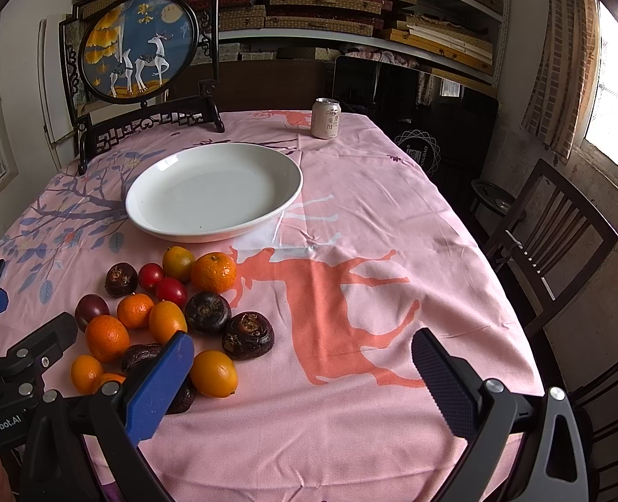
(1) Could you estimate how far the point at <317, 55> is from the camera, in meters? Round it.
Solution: 1.06 m
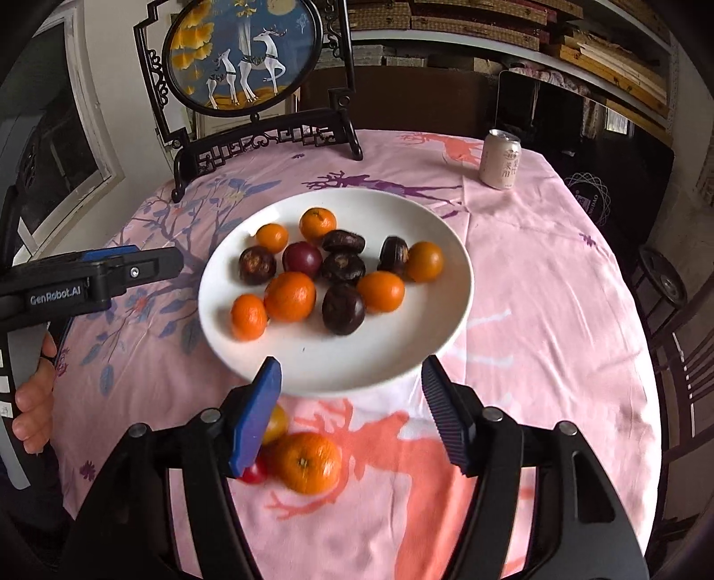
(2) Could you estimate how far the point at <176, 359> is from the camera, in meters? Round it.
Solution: 0.22 m
